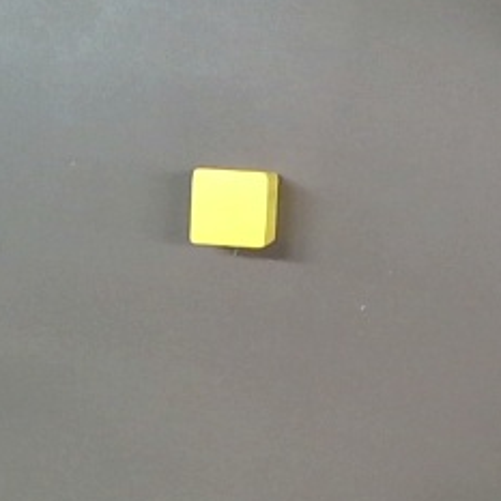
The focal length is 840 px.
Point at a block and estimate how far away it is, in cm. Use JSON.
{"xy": [235, 211], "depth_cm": 54.6}
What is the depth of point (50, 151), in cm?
59.2
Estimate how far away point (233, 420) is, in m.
0.608
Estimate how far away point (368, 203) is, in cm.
59.0
